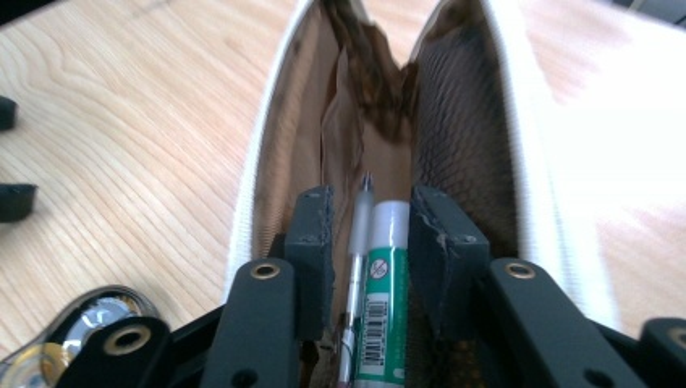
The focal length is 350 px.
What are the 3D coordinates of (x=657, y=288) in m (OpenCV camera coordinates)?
(0.160, 0.048, 0.177)

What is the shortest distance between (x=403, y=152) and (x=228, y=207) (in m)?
0.110

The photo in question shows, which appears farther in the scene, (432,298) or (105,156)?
(105,156)

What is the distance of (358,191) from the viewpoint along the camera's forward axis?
19.4 centimetres

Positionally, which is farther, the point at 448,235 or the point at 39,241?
the point at 39,241

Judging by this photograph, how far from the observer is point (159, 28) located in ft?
0.973

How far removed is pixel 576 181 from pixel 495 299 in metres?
0.185

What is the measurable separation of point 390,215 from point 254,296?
113 mm

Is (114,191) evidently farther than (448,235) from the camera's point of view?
Yes

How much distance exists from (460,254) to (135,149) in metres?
0.229

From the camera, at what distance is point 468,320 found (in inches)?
3.06

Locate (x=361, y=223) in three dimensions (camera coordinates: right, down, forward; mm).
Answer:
(10, 15, 175)

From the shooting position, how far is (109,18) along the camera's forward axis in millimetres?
305

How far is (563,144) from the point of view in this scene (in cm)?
22.5

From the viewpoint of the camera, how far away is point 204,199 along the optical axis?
0.689 feet

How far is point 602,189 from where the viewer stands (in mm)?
207

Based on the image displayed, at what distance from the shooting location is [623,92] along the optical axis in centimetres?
24.7

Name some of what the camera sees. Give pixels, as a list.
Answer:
- glue stick [385,298]
- pouch [460,122]
